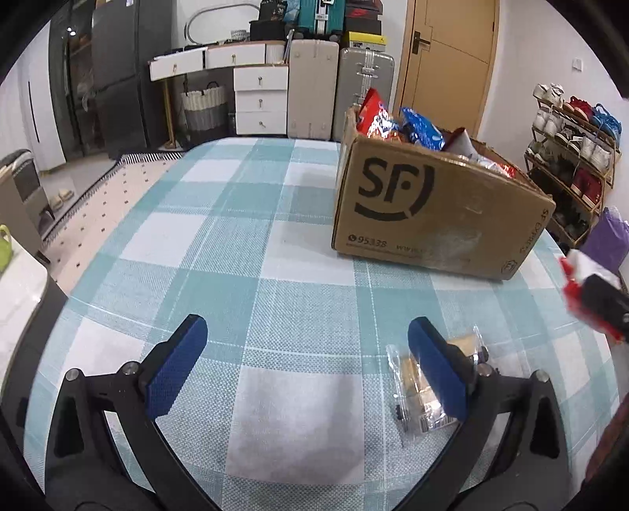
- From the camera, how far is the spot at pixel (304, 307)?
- 18.4 cm.
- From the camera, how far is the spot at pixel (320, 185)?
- 32.3 cm.
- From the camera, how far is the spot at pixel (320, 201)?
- 29.6 cm.
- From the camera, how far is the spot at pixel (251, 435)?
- 11.0 cm.
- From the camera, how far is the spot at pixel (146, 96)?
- 122.7 cm.
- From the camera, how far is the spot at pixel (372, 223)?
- 19.1 cm.
